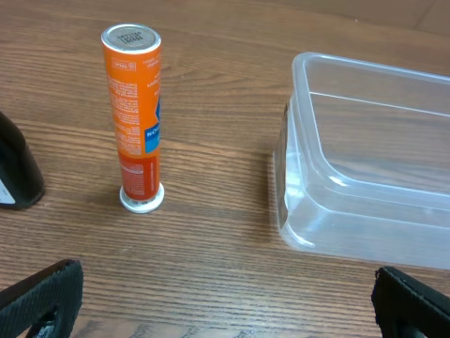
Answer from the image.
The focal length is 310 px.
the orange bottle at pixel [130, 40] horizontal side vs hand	Left.
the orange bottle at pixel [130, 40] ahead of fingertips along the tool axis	3.2 inches.
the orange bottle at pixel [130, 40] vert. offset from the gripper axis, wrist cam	2.5 inches up.
